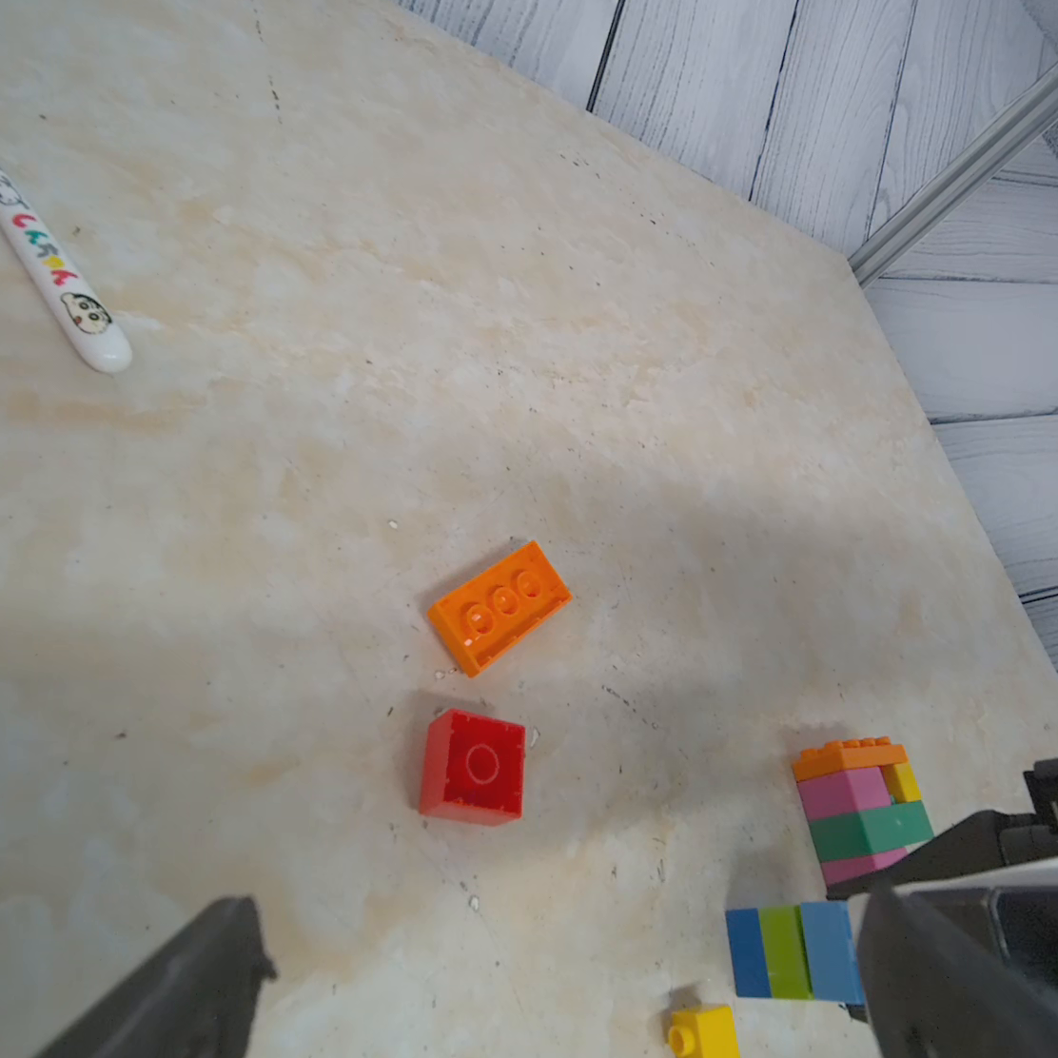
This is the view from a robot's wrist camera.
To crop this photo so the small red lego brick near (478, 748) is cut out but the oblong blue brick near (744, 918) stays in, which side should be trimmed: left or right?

left

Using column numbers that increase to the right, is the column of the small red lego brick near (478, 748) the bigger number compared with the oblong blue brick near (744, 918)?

no

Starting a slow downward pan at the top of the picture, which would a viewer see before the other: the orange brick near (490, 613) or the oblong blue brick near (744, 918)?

the orange brick

